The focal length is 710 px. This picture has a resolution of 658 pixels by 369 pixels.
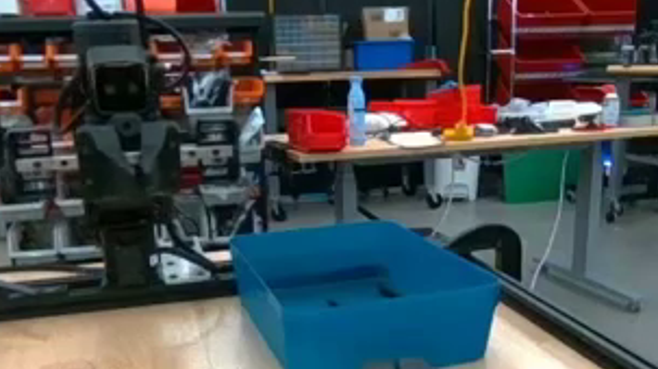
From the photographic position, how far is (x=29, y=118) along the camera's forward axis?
2.234 metres

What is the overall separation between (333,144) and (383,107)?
1.537ft

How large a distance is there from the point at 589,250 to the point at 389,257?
2.651 m

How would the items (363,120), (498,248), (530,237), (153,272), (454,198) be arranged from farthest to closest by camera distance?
(454,198), (530,237), (363,120), (498,248), (153,272)

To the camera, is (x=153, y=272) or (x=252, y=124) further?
(x=252, y=124)

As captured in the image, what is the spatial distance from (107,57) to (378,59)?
368.3 cm

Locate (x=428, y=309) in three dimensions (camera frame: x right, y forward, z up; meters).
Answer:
(0.076, 0.535, -0.096)

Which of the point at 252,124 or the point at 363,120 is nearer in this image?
the point at 252,124

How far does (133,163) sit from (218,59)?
68.43 inches

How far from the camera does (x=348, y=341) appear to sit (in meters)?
0.520

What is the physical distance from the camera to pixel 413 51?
4.296 meters

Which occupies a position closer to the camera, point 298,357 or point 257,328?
point 298,357

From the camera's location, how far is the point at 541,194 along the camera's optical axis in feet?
14.515

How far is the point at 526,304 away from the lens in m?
0.657

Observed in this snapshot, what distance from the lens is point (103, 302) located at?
2.324 ft

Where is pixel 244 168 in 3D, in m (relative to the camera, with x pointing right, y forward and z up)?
(-0.277, 2.322, 0.049)

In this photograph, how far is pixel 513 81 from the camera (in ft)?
14.564

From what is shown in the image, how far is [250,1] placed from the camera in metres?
4.328

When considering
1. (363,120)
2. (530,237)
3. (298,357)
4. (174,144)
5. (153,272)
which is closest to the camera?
(298,357)

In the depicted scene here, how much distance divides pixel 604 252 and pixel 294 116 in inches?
78.12

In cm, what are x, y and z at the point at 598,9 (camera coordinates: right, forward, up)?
(170.2, 462.0, 109.4)

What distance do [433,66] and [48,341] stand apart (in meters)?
3.826

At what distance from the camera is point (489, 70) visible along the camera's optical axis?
15.422 ft
